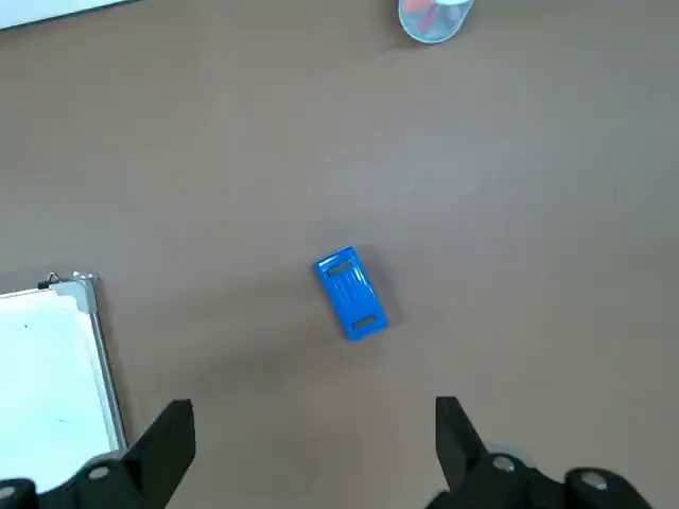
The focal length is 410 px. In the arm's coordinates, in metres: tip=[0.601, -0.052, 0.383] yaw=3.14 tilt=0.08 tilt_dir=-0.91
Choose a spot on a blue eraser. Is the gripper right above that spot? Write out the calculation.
Blue eraser: pixel (341, 270)
Where the gripper would land: (348, 286)
Gap right in the image ~ -0.009 m
Gap up in the image ~ 0.019 m
Image right, in the arm's axes = (cos(yaw), sin(yaw)) = (cos(3.14), sin(3.14)) = (-1.000, 0.002)
Image up, in the arm's axes = (-sin(yaw), cos(yaw)) = (-0.002, -1.000)
Move = gap right * image right + gap up * image up = -0.009 * (-1.000, 0.002) + 0.019 * (-0.002, -1.000) = (0.009, -0.019) m
Target = tip + move = (0.601, -0.052) + (0.009, -0.019) = (0.610, -0.071) m
Length of the move = sqrt(0.009**2 + (-0.019)**2) = 0.021 m
Lined up (within 0.02 m)? 0.021 >= 0.02, so no
